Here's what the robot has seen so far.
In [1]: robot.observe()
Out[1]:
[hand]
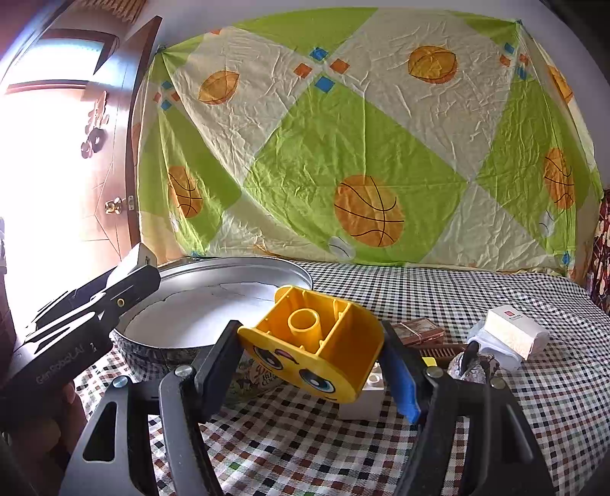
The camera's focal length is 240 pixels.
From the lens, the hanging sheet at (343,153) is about 46.7 cm away.
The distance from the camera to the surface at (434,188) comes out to 43.4 cm.
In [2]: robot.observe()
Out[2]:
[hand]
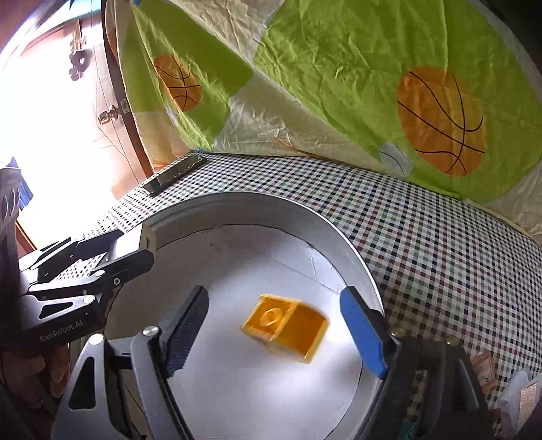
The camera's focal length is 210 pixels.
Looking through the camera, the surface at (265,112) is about 34.4 cm away.
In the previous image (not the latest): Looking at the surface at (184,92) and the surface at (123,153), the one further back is the surface at (123,153).
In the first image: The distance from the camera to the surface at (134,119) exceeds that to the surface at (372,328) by 46.3 cm.
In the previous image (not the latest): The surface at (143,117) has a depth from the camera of 55.1 cm.
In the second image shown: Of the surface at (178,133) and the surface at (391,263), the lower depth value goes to the surface at (391,263).
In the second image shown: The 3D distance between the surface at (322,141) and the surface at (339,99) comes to 9.7 cm.
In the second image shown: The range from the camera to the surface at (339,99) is 25.5 cm.
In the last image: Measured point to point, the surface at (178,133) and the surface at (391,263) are 56.7 cm apart.
